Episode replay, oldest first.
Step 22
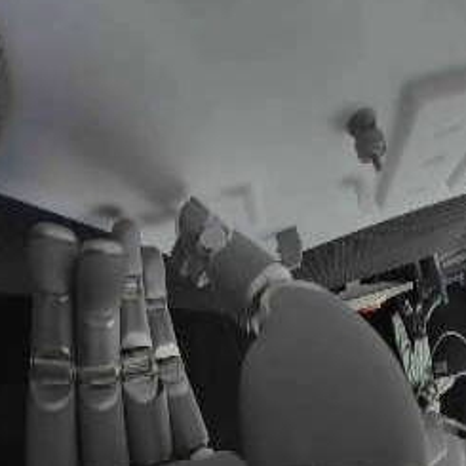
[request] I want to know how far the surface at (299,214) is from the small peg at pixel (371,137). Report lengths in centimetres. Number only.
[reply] 8.8
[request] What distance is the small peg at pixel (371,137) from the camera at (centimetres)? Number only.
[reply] 10.1
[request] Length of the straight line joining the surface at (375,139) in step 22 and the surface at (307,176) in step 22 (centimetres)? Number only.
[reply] 4.7
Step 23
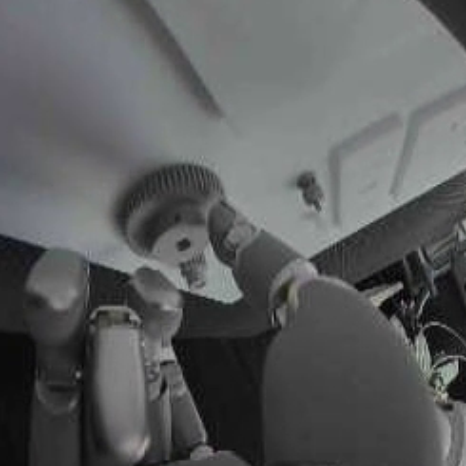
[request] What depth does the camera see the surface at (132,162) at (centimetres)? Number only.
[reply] 11.2
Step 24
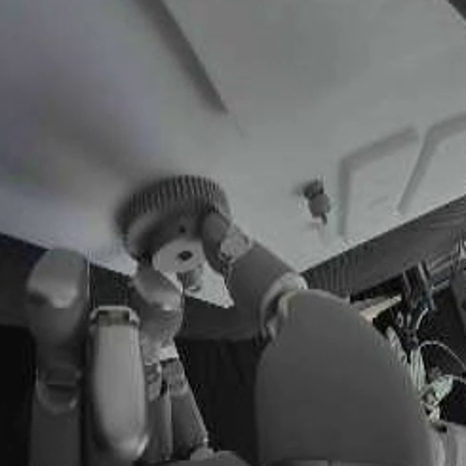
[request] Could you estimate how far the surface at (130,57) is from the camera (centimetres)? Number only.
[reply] 7.0
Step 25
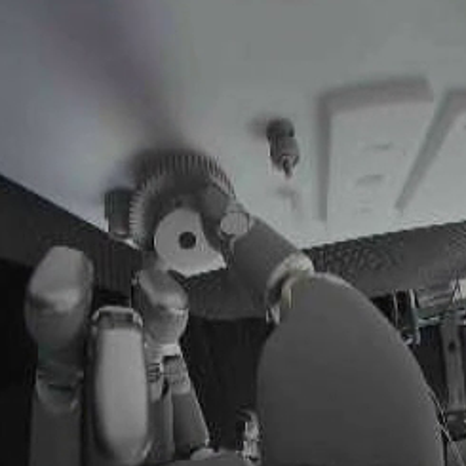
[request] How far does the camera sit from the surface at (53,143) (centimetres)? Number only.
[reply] 10.5
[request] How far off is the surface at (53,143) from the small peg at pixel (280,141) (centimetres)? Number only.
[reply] 10.6
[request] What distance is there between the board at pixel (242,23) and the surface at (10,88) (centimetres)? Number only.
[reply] 8.8
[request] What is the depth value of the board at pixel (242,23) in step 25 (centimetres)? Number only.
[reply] 7.9
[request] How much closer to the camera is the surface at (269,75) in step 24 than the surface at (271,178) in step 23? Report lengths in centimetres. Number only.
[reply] 8.3
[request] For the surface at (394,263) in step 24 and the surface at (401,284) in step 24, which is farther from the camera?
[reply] surface at (401,284) in step 24
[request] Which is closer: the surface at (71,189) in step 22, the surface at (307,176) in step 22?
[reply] surface at (71,189) in step 22
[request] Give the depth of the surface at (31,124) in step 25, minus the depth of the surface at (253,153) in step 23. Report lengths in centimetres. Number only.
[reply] -4.7
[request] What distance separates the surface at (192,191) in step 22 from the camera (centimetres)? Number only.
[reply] 13.0
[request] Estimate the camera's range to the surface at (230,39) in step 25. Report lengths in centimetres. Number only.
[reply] 8.4
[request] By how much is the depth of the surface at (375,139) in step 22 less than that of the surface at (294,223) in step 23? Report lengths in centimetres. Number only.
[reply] 12.3
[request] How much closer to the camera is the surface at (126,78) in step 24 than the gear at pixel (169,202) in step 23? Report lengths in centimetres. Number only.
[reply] 5.0
